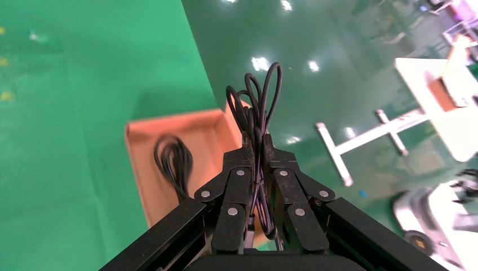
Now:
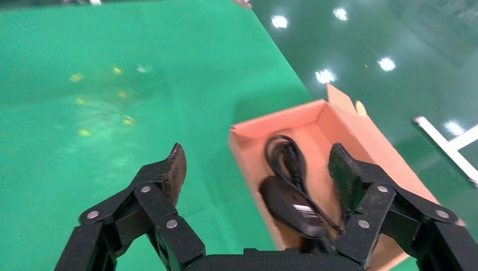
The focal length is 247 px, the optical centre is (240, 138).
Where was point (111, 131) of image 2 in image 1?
out of view
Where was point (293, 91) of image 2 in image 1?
[199, 92]
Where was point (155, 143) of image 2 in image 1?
[39, 125]
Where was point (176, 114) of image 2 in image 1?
[71, 96]
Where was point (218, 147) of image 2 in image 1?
[112, 138]
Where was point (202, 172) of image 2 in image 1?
[89, 161]
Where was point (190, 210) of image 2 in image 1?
[69, 199]
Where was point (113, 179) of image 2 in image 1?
out of view
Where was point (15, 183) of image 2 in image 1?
out of view
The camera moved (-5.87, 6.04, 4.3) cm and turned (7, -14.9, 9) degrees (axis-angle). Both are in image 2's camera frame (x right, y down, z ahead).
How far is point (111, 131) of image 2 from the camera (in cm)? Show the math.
Match in image 1: out of view, so can't triangulate
Estimated depth ~ 37.0 cm
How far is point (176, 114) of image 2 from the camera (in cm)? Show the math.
Match in image 1: (71, 96)
Lens distortion: small
Corrected for the turn = (71, 96) rotated by (-7, 14.9, -9) degrees = (152, 149)
Disparity in y = 149 - 114 = 35 px
Pixels from centre = 149 - 138 = 11 px
Depth = (focal length * move down - pixels from centre * move ahead) / disparity = (247 * 6.04 - 11 * 4.3) / 35 = (1491.88 - 47.3) / 35 = 1444.58 / 35 = 41.3 cm
